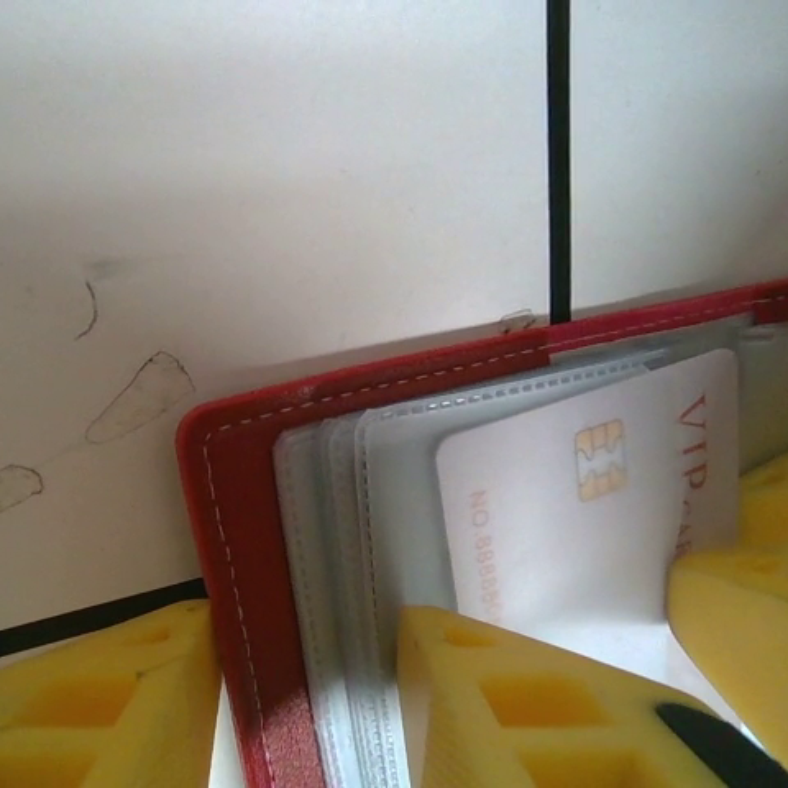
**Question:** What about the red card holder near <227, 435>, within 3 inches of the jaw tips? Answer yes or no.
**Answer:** yes

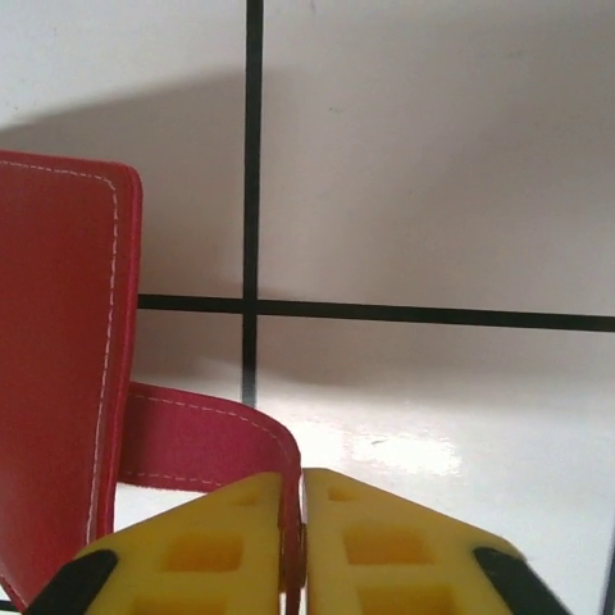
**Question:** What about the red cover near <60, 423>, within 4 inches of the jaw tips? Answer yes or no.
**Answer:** yes

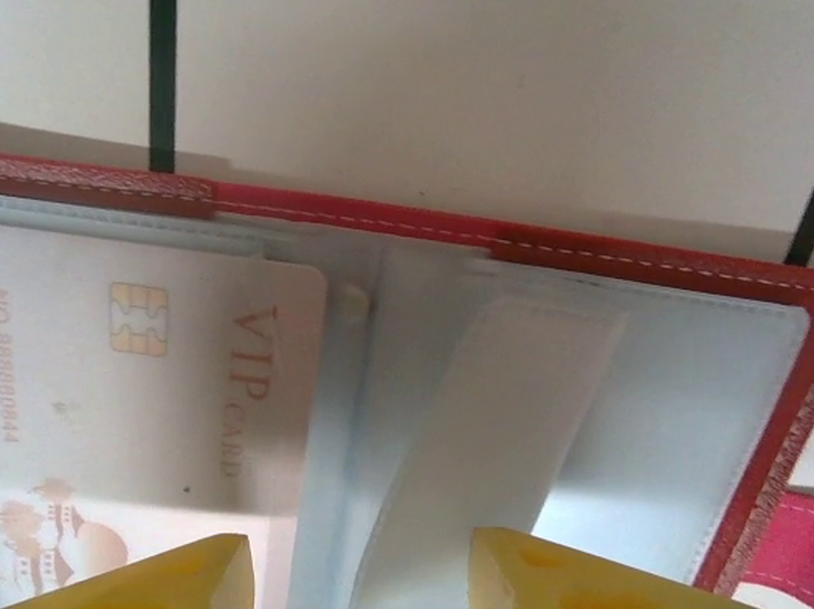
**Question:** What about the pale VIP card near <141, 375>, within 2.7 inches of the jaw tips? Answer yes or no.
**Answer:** yes

